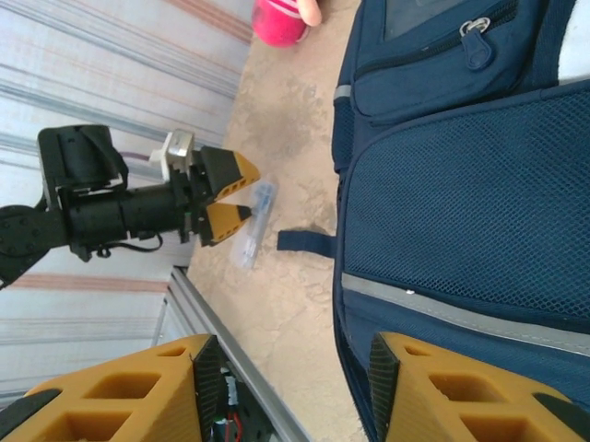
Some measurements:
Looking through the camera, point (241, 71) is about 27 in away.
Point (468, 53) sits 8 in from the camera.
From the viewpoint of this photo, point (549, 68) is 7 in away.
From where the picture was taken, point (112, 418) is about 2 in away.
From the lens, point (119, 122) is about 24 in away.
